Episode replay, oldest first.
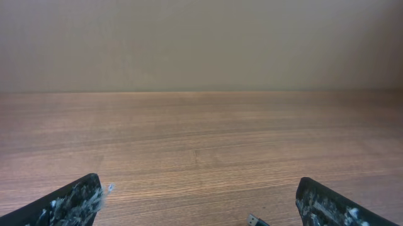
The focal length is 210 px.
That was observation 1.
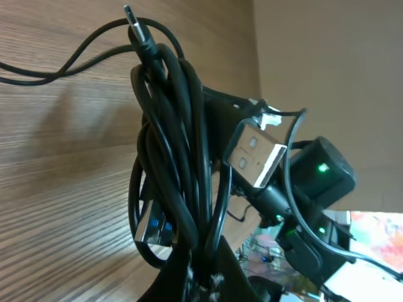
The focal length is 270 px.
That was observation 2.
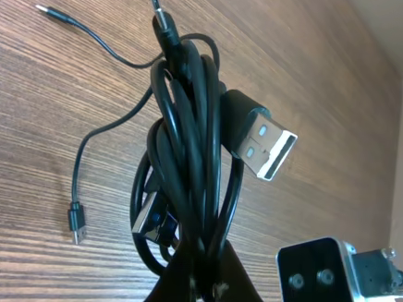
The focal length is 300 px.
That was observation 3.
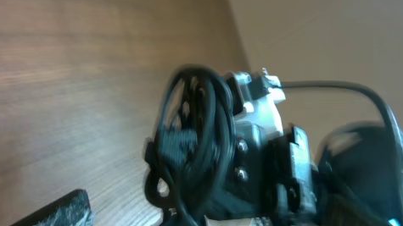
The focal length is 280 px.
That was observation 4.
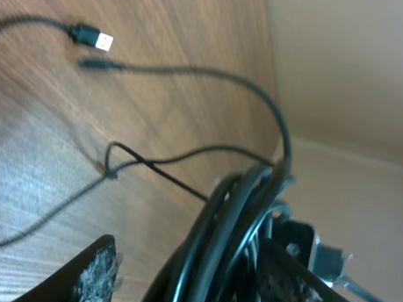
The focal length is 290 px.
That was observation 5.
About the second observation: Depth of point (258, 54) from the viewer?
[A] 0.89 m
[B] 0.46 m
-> A
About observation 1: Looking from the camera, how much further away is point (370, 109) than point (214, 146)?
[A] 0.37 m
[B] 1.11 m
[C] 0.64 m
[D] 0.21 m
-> D
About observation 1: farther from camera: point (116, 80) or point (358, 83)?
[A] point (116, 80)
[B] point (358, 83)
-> B
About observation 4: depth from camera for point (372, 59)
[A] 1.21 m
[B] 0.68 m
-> B
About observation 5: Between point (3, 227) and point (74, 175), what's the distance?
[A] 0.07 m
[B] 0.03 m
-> A
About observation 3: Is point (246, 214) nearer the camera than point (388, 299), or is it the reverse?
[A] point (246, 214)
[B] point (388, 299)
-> B
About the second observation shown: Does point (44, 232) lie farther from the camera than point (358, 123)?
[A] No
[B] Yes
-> A
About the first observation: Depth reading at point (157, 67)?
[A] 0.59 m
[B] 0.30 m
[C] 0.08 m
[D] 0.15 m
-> A
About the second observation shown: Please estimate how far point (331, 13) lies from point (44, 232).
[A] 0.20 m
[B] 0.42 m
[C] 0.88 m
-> C
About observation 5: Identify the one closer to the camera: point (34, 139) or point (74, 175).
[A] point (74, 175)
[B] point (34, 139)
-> B
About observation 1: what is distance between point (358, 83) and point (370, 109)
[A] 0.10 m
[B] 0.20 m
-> B
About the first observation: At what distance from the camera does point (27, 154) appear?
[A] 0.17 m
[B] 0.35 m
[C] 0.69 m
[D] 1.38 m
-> B
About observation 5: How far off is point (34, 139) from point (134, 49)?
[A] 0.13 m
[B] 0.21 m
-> A
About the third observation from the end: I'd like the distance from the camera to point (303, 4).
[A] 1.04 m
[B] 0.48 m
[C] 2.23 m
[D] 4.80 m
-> B
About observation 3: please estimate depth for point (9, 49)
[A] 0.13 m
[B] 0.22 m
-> B
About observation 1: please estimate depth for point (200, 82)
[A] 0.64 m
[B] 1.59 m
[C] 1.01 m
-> A
